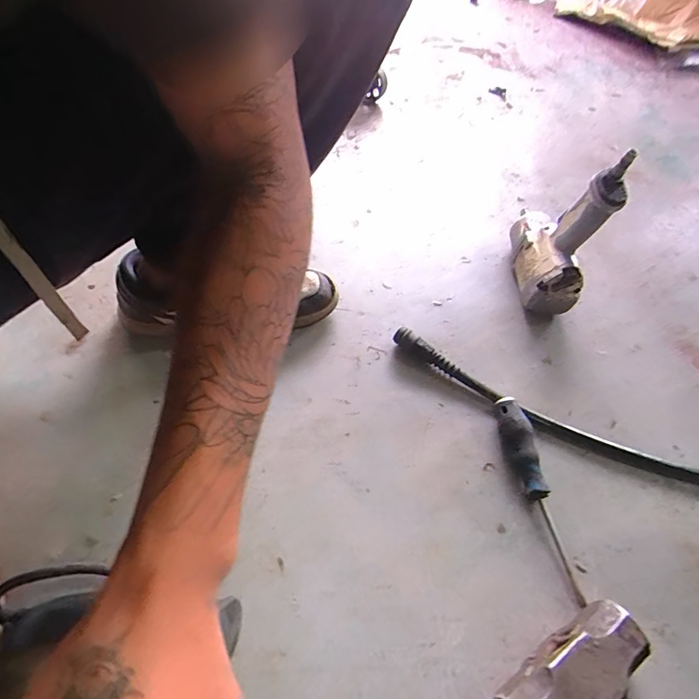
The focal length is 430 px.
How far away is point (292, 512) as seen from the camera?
433mm

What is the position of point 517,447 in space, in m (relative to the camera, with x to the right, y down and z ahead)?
(0.184, 0.108, 0.469)

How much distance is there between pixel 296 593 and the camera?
39.4cm

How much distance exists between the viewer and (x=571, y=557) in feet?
1.404

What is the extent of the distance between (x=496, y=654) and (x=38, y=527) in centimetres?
43.6

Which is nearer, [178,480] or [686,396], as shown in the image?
[178,480]

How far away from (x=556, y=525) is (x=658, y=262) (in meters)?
0.515

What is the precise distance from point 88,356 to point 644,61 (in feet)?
4.606

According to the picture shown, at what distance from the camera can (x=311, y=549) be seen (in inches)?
16.35

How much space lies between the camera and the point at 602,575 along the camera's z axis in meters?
0.422

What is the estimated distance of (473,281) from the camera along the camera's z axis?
0.651m

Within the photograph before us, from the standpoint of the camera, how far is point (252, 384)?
233 mm

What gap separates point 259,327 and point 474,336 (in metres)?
0.405

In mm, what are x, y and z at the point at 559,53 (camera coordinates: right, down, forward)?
(555, -783, 1131)

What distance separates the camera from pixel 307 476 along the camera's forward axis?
459 mm

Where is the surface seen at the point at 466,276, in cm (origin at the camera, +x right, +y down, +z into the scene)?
(17.9, -11.2, 65.6)

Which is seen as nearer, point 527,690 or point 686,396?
point 527,690

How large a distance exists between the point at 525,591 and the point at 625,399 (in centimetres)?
28.9

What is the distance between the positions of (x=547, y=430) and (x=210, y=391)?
430 mm

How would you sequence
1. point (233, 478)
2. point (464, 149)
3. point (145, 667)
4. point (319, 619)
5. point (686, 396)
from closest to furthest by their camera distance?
point (145, 667)
point (233, 478)
point (319, 619)
point (686, 396)
point (464, 149)

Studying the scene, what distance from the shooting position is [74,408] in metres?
0.485

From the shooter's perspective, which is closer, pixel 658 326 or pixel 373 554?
pixel 373 554

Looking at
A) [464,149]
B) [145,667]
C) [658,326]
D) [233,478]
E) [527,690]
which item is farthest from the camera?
[464,149]
